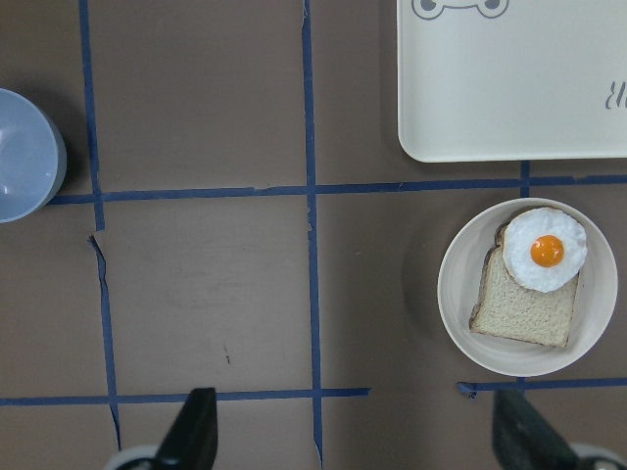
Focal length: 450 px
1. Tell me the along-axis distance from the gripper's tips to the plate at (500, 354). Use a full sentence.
For the fingertips to be even with the plate at (500, 354), the arm must advance 0.352 m.
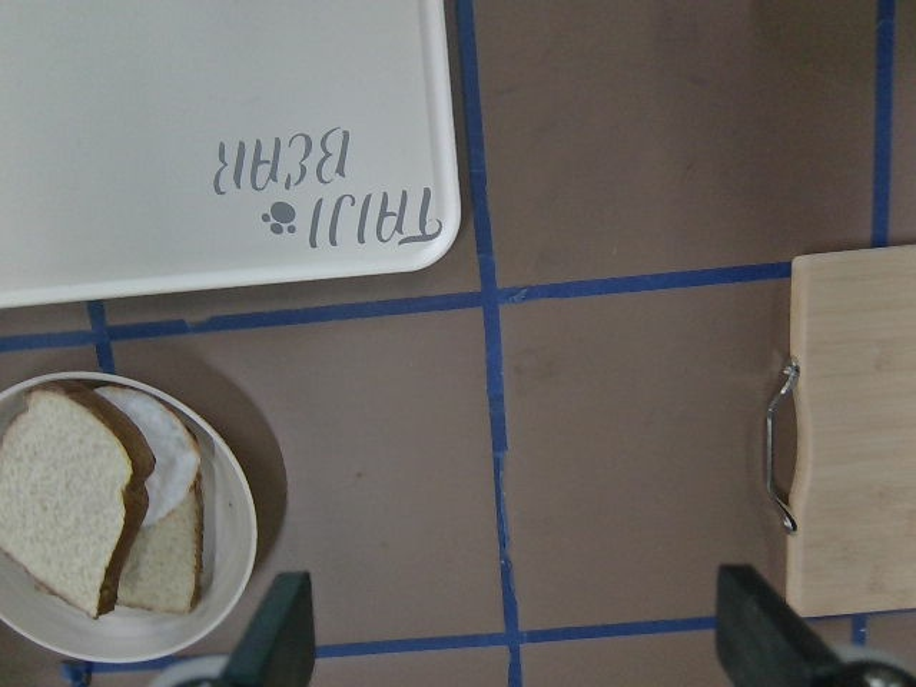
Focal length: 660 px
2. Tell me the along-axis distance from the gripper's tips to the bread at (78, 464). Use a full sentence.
For the fingertips to be even with the bread at (78, 464), the arm must advance 0.233 m.
